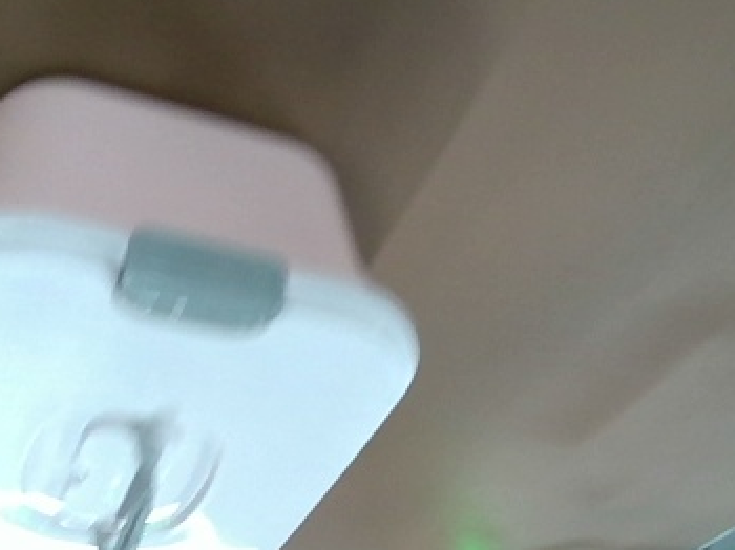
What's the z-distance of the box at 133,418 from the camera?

14.8in

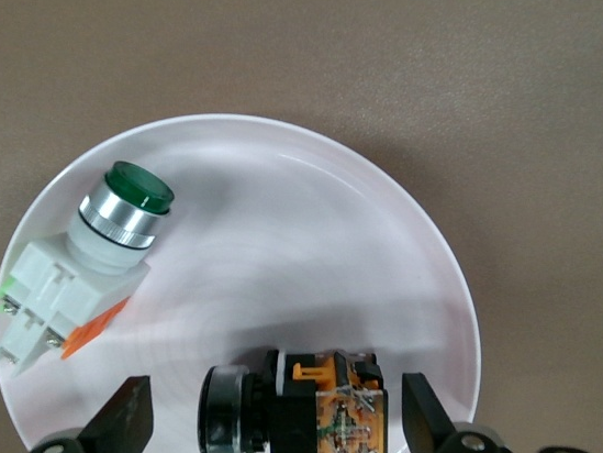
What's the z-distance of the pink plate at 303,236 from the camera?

6.3in

